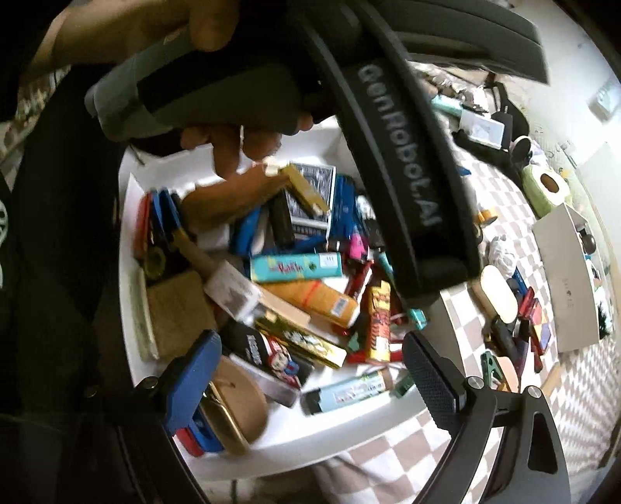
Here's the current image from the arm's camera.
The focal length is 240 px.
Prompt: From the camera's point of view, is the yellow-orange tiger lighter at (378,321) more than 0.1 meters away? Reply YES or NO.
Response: YES

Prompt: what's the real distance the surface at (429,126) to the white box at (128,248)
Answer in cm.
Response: 25 centimeters

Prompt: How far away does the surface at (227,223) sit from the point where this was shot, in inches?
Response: 9 inches

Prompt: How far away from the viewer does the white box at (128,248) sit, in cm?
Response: 18 centimeters

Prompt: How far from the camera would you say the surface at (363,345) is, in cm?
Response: 20 centimeters

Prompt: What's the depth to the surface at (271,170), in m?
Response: 0.26 meters

